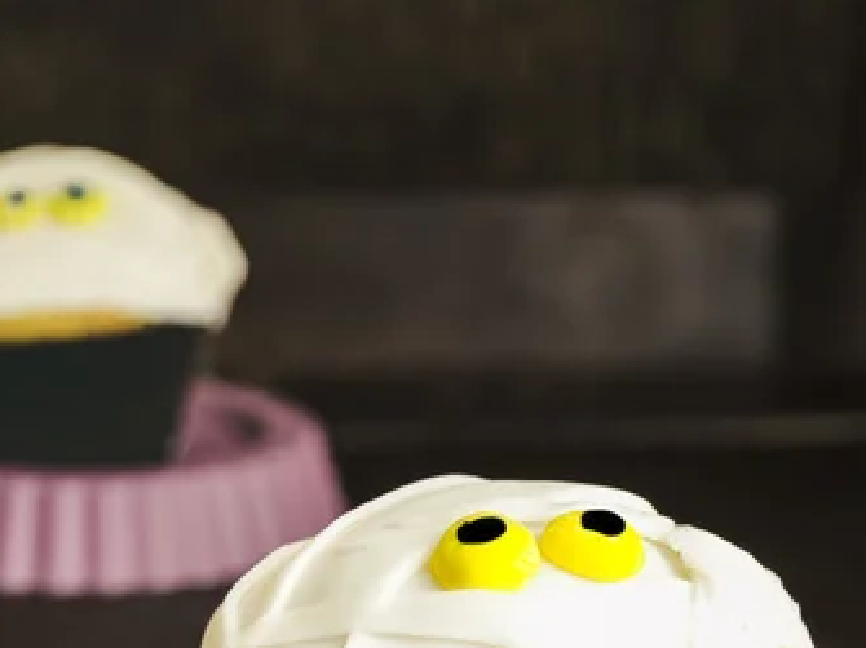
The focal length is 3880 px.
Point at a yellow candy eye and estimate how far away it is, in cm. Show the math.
Pixel: (484, 556)
Edge pixels: (427, 564), (536, 548)
Size in the image = √((536 - 427)² + (564 - 548)²) = 110 px
Real size ≈ 1.4 cm
Depth = focal length · real size / size in the image = 3880 · 1.4 / 110 = 49.4 cm
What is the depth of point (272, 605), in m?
0.524
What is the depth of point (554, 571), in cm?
51.3
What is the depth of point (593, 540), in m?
0.512
